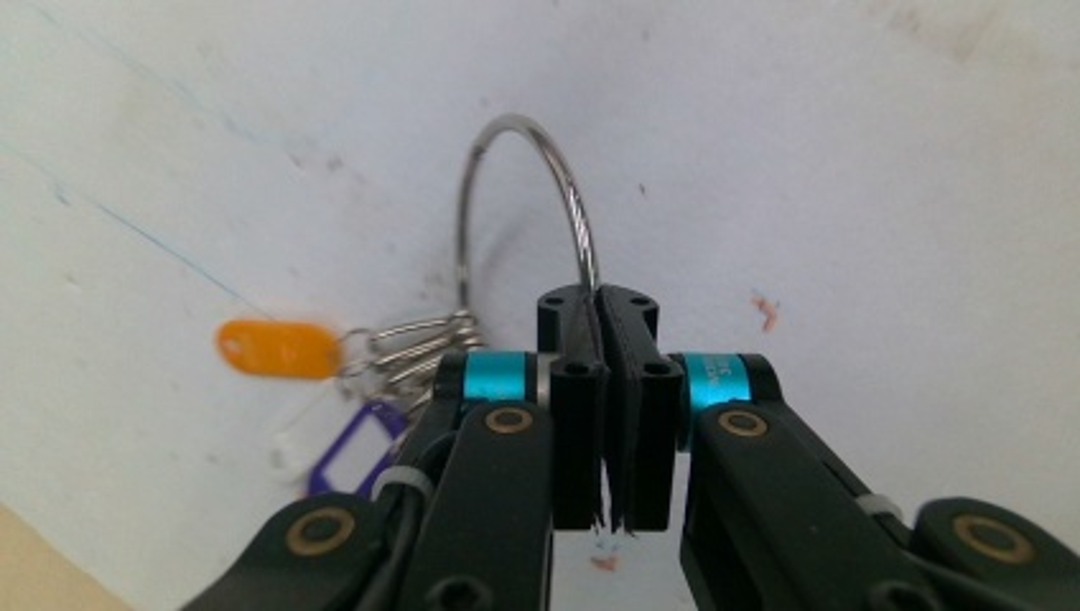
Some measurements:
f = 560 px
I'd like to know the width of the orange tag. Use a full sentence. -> The width of the orange tag is 1.9 cm.
